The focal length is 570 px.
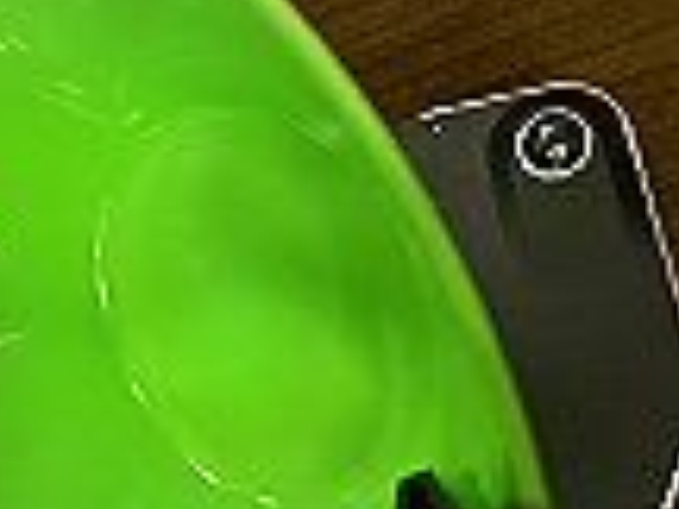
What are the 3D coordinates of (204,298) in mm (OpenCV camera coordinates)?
(-41, 13, 174)

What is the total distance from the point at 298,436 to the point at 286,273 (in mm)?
48

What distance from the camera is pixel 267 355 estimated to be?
0.17 metres

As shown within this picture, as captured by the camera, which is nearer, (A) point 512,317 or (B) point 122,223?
(B) point 122,223

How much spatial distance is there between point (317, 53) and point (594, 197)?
0.36m

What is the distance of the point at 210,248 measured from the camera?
17.2cm

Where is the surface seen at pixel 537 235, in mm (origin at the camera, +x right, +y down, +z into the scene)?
(146, -14, 416)

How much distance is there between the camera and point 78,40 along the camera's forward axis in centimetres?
14.6

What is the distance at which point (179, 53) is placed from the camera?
0.14 metres

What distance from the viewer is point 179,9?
0.412ft

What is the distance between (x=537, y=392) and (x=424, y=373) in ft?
0.92

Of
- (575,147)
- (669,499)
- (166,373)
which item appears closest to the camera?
(166,373)

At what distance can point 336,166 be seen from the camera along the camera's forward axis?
14.6 cm

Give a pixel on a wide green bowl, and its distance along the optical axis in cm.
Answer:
(147,273), 17.7 cm

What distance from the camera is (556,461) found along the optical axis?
1.268ft

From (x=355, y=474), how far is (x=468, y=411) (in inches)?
1.96

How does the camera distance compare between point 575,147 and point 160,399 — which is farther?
point 575,147

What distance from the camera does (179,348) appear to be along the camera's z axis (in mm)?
177
